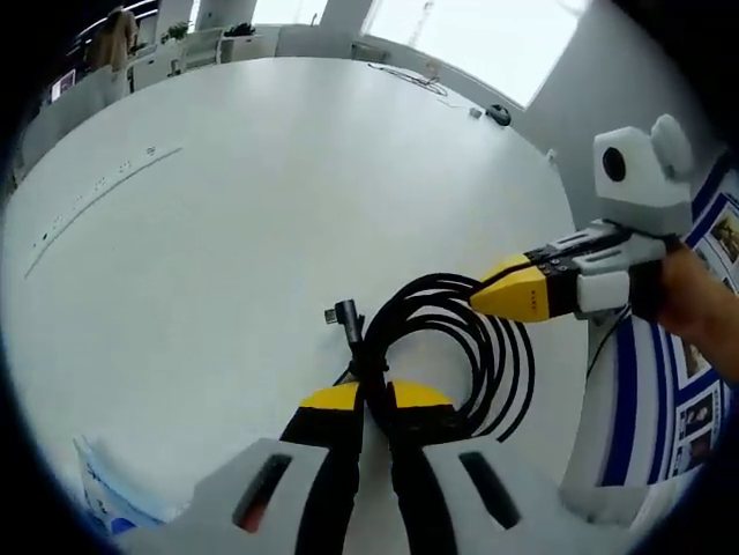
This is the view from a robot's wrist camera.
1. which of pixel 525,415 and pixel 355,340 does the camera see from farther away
pixel 525,415
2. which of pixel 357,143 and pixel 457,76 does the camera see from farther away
pixel 457,76
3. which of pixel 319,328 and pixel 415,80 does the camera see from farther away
pixel 415,80
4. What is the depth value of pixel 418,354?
around 16.0 cm
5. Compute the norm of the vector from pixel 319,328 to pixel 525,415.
around 18.8 cm
